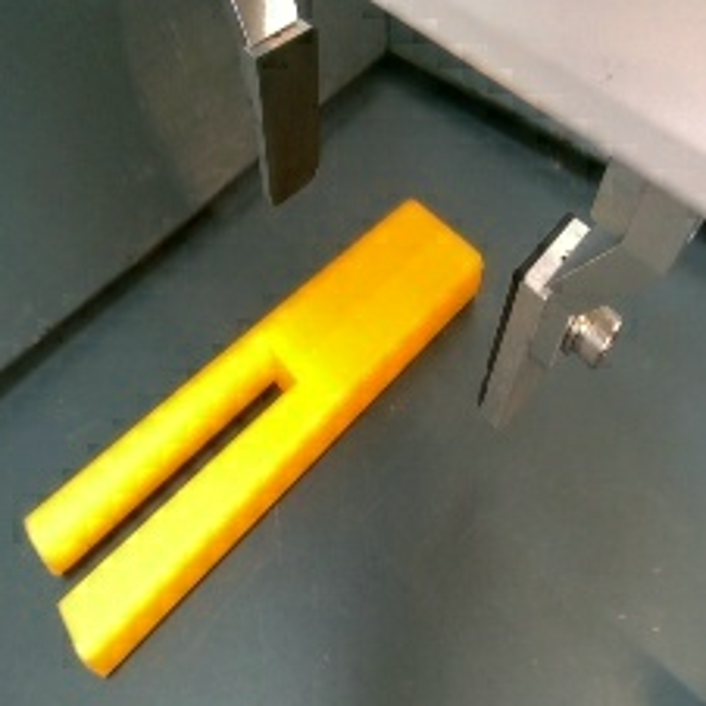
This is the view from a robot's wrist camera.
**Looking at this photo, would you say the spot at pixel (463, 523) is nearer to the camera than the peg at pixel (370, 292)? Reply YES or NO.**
YES

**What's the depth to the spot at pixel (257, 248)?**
About 7.9 inches.

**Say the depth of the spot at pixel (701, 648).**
The depth is 5.0 inches.

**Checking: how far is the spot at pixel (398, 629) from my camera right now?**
It's 5.1 inches away.

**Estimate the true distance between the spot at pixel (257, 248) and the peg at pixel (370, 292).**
Roughly 2.3 inches.

